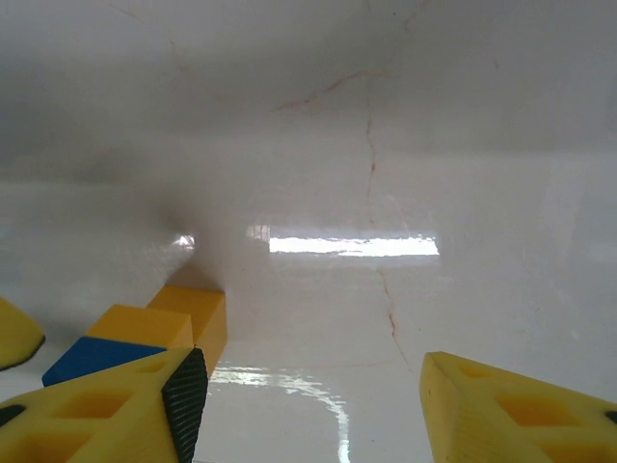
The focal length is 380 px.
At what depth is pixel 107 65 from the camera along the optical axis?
0.481ft

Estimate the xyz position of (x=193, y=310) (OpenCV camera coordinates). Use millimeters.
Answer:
(-51, 35, 170)

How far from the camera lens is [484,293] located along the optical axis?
166mm

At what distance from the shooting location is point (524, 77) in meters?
0.130

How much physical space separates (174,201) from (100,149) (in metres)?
0.038

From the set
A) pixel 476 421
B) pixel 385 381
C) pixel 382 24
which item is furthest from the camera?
pixel 385 381

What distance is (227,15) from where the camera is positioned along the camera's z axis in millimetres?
134

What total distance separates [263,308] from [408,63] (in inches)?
4.88

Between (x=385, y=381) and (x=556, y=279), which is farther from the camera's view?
(x=385, y=381)

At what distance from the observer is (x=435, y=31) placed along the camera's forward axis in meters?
0.128

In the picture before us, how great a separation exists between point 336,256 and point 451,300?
0.056 meters

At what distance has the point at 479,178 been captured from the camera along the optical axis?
14.6 centimetres

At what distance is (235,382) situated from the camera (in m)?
0.209

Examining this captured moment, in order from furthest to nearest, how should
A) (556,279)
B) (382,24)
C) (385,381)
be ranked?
(385,381), (556,279), (382,24)

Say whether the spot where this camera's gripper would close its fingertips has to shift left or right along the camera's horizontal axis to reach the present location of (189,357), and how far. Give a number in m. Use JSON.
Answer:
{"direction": "left", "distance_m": 0.028}

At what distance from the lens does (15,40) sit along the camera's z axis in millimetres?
147

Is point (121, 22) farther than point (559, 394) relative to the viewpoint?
Yes

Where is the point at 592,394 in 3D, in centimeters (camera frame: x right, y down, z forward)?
(13.8, 7.8, 18.1)

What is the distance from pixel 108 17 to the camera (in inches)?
5.49

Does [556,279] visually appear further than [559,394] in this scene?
Yes

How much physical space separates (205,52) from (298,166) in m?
0.054

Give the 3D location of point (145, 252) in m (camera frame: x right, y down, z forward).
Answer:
(-0.077, 0.010, 0.181)

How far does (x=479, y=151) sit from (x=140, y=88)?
0.439ft

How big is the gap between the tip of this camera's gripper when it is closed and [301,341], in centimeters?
10.0

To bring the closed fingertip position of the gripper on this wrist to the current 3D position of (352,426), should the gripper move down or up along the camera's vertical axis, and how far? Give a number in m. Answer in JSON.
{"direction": "down", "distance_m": 0.076}

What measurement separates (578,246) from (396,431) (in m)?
0.134

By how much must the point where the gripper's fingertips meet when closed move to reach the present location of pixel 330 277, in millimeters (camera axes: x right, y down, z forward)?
(9, -13, 79)
